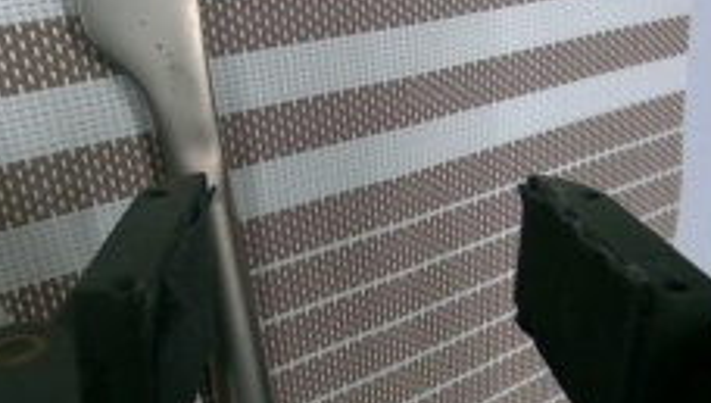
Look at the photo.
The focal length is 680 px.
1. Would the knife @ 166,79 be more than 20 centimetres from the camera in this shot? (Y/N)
N
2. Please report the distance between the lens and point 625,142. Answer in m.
Roughly 0.204 metres
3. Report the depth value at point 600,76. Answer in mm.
Roughly 191 millimetres
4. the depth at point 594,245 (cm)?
Roughly 8.6 centimetres
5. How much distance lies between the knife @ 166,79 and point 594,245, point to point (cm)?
Roughly 7.6 centimetres
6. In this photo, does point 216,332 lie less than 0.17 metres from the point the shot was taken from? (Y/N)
Y
